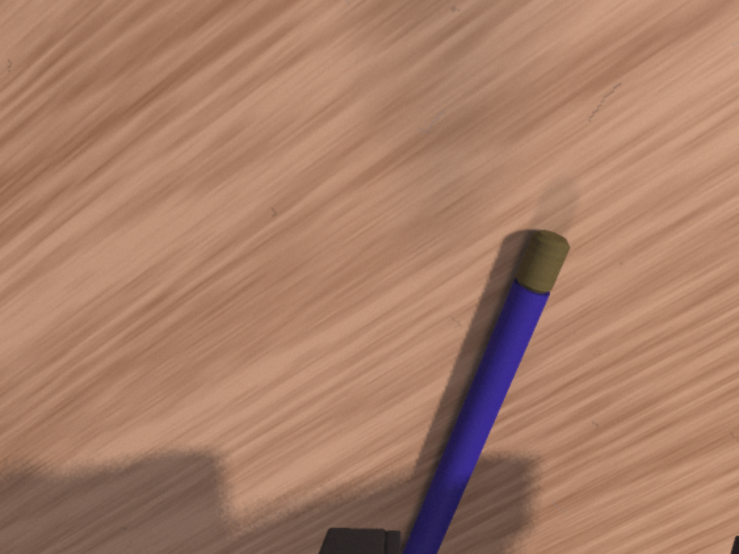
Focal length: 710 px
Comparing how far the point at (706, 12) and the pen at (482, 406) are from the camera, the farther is the pen at (482, 406).
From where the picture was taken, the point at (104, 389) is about 6.1 in away.
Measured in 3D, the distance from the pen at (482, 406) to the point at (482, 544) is 1.8 in.
